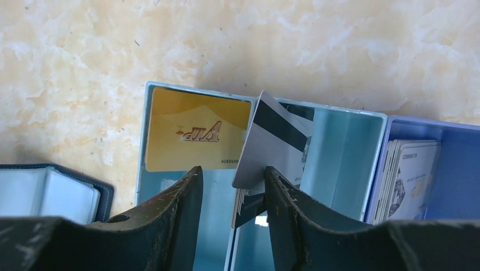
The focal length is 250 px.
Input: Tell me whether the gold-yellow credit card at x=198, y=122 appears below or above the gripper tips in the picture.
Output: The gold-yellow credit card at x=198, y=122 appears above the gripper tips in the picture.
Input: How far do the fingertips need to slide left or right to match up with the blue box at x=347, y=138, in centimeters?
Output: My estimate is 9.2 cm to the right.
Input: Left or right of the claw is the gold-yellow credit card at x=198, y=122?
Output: Left, I think.
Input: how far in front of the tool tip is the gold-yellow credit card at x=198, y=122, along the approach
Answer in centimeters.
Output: That'd be 3.0 cm.
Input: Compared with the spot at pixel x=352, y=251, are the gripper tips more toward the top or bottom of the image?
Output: The gripper tips are nearer the top of the image than the spot at pixel x=352, y=251.
